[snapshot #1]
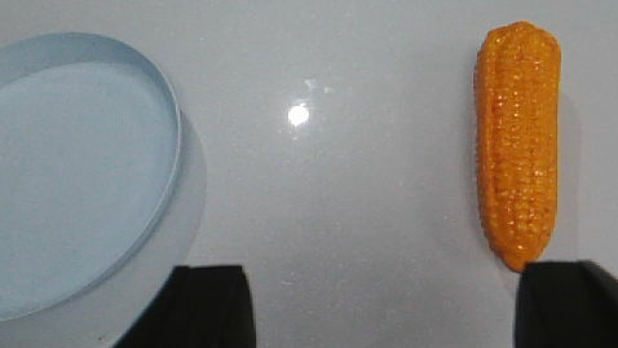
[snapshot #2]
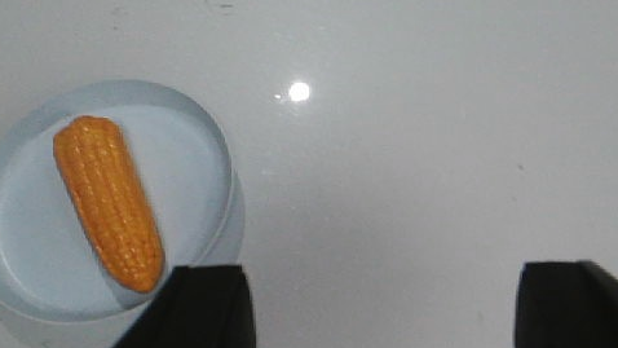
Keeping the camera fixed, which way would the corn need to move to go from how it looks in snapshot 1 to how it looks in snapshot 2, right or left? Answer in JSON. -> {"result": "left"}
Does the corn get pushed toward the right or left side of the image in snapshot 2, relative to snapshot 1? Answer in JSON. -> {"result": "left"}
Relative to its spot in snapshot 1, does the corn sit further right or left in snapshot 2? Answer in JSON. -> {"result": "left"}
